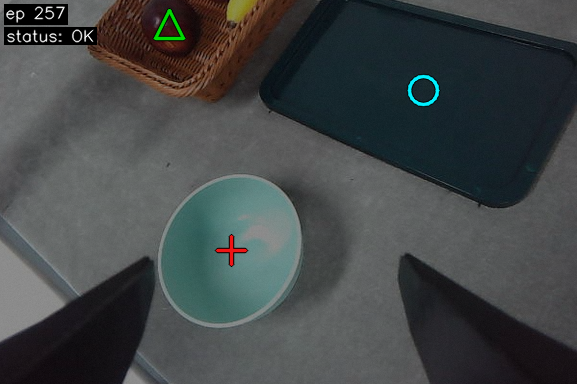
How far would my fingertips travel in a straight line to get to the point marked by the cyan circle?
32.1cm

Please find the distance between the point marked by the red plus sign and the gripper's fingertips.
27.0cm

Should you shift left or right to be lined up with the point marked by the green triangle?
left

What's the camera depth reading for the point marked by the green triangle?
47.8cm

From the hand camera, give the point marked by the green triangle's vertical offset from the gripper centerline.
4.3cm up

